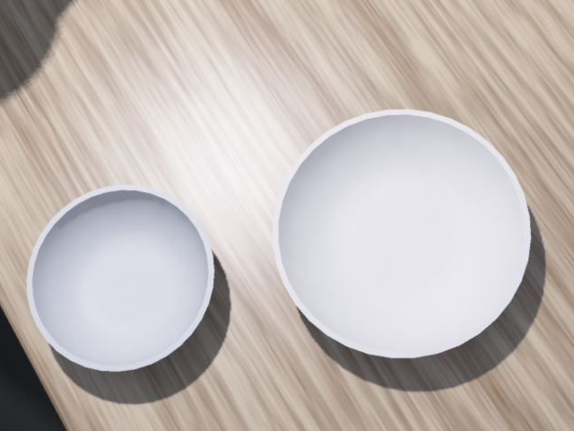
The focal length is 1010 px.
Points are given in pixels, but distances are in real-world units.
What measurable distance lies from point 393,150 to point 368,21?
0.278 feet

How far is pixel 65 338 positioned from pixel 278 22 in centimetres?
21.7

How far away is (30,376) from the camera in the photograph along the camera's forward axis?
126.3 cm

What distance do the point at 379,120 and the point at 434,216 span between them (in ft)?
0.196

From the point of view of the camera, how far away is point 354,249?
1.790 ft

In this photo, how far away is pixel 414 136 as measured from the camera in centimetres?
54.6

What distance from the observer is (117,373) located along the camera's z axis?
544 mm

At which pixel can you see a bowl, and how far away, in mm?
[120,277], 554 mm

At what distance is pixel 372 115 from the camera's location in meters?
0.540

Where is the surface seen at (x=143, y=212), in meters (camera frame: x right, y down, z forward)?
(-0.078, -0.002, 0.553)

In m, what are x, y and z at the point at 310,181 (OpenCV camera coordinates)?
(0.013, -0.018, 0.544)

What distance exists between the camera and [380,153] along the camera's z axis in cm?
55.2

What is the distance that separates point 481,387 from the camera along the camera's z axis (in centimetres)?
52.3

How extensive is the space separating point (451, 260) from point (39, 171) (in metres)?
0.238

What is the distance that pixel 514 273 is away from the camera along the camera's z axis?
1.679ft

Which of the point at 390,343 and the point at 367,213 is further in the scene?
the point at 367,213
